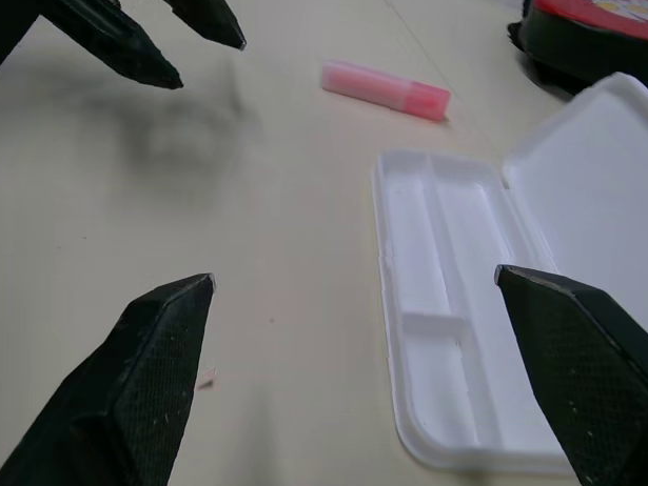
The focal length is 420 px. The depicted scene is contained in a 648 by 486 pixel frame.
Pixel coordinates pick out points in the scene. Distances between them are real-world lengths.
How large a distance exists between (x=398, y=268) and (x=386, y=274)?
0.01m

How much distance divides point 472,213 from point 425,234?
0.155 ft

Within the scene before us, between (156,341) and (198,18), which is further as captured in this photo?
(198,18)

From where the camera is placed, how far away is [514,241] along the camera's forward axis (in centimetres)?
27.2

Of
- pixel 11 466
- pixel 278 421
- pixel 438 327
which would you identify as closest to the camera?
pixel 11 466

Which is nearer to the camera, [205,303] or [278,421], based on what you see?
[205,303]

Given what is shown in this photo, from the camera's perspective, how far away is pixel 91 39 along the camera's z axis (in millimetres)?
206

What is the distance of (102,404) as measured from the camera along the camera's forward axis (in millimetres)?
56

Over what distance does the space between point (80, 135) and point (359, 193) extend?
0.20 metres

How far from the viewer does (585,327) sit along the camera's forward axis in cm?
7.0

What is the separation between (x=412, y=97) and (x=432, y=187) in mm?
102

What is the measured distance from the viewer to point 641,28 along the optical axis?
0.41m

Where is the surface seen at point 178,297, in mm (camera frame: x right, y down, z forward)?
(-28, 11, 81)

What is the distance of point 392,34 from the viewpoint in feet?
1.58

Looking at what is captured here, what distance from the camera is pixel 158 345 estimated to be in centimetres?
6.9

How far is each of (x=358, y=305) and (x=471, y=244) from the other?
0.310ft

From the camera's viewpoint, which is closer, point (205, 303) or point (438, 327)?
point (205, 303)

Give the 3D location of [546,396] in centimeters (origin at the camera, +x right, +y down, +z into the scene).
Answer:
(4.4, 3.0, 8.2)

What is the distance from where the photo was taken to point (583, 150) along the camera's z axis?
0.25 m

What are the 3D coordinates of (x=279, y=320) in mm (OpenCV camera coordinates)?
(-22, 38, 203)

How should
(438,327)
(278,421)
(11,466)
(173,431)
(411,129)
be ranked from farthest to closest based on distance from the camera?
(411,129)
(438,327)
(278,421)
(173,431)
(11,466)

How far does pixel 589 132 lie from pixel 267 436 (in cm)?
25.0

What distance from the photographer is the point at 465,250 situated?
25.8cm
